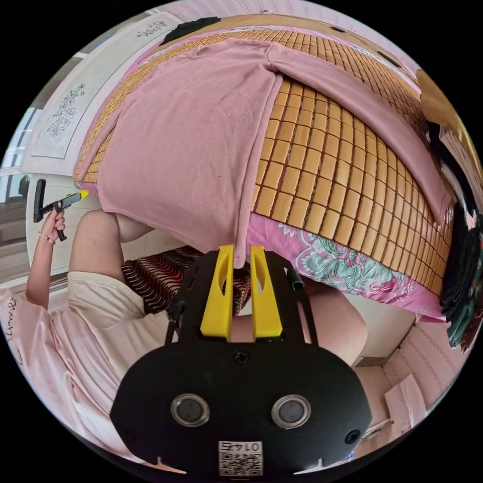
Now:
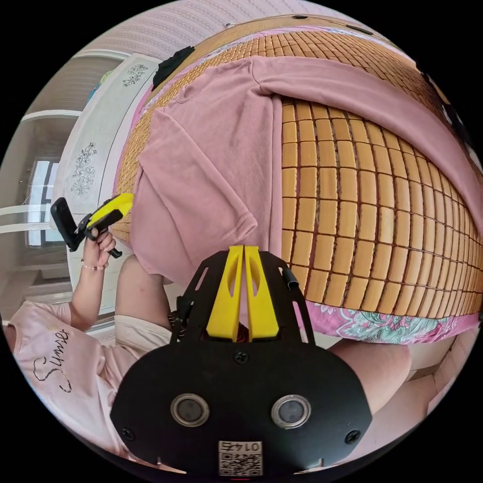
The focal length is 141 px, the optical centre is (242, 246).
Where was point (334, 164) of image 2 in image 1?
[309, 125]
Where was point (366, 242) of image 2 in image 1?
[325, 180]
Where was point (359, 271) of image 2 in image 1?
[318, 199]
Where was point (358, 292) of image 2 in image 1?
[317, 217]
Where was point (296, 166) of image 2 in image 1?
[279, 119]
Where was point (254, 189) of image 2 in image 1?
[243, 127]
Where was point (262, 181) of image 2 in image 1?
[251, 122]
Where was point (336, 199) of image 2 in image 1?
[305, 146]
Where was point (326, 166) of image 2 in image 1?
[303, 124]
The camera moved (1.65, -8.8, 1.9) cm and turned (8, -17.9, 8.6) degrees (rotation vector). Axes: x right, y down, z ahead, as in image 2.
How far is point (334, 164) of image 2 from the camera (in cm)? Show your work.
Match in image 1: (309, 125)
Lens distortion: too large to triangulate
Depth by eye ≈ 12.8 cm
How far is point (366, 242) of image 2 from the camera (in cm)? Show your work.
Match in image 1: (325, 180)
Lens distortion: too large to triangulate
Depth by eye ≈ 11.7 cm
